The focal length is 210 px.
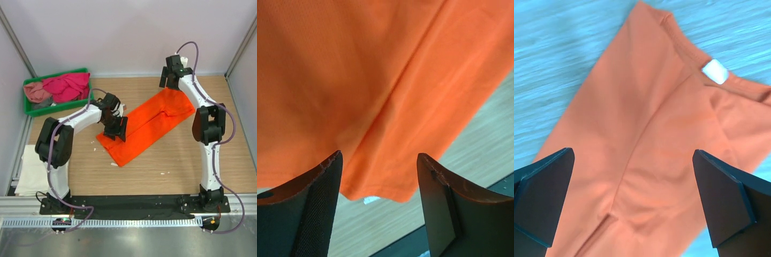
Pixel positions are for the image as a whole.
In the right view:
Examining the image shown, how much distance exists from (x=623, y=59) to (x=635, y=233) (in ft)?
0.70

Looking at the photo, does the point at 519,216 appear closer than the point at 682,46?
Yes

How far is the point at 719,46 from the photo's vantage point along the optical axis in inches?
9.32

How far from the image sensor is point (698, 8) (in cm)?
23.0

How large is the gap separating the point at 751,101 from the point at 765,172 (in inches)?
3.52

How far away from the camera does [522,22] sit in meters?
0.22

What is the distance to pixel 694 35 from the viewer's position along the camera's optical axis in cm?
23.4

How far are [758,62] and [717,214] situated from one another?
0.20 metres

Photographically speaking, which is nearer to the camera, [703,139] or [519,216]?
[519,216]

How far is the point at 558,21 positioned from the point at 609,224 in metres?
0.25

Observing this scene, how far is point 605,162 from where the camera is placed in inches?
9.85

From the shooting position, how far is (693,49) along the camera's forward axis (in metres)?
0.24

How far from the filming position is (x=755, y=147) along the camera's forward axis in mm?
255

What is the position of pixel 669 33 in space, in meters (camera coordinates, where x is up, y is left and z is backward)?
(0.105, -0.030, -0.231)

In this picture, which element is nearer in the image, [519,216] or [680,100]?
[519,216]

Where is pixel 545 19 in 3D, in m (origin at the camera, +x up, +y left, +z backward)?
(0.120, 0.107, -0.225)

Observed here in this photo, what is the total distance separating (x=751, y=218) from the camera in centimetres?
7.6
